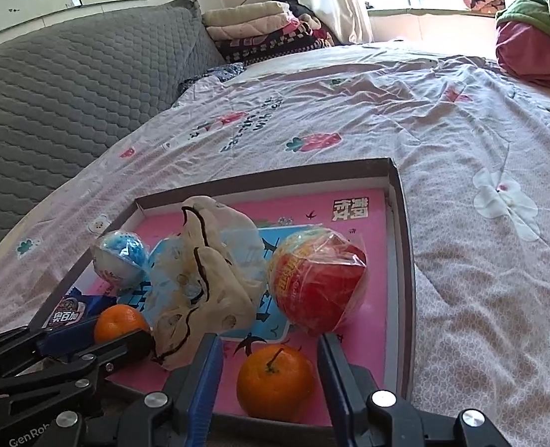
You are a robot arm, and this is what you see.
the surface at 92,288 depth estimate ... 0.276 metres.
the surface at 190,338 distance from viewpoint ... 0.154 metres.
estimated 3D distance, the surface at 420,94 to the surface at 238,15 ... 1.586 metres.
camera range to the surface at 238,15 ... 1.562 metres.
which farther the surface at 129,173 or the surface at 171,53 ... The surface at 171,53.
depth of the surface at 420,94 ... 0.475 metres.
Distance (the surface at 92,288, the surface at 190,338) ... 0.190 metres.
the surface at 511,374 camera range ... 0.108 metres.
